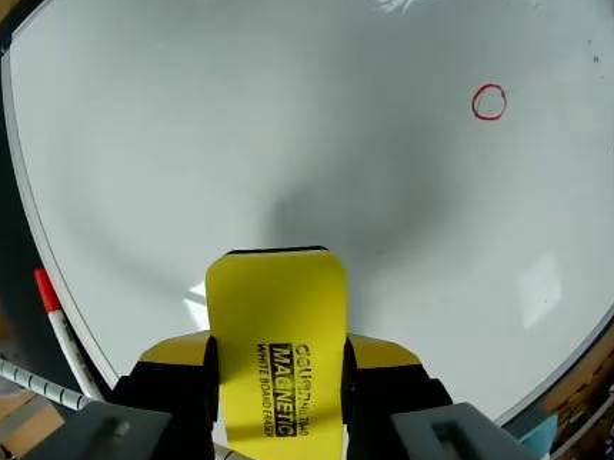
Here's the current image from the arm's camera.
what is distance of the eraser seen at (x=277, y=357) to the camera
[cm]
9.4 centimeters.

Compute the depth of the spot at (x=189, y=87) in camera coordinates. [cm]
16.8 centimeters.

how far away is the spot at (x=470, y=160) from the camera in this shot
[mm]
175 millimeters.

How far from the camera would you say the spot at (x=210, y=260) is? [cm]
17.8 centimeters.

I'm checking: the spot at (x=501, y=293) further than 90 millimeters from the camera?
Yes.

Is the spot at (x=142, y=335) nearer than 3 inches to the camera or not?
No.

